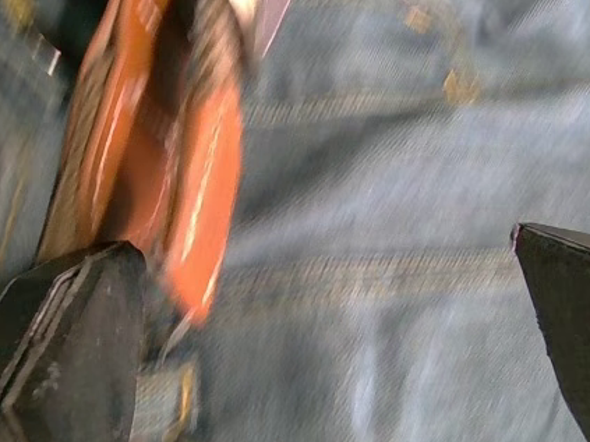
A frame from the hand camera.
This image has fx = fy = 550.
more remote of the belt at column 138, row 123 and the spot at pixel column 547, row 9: The spot at pixel column 547, row 9
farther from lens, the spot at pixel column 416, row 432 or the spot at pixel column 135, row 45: The spot at pixel column 416, row 432
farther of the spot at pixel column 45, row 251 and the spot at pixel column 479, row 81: The spot at pixel column 479, row 81
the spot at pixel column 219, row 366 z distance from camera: 13cm
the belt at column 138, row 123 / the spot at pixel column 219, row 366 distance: 6cm
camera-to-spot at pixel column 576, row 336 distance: 8cm
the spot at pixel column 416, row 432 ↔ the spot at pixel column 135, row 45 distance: 12cm
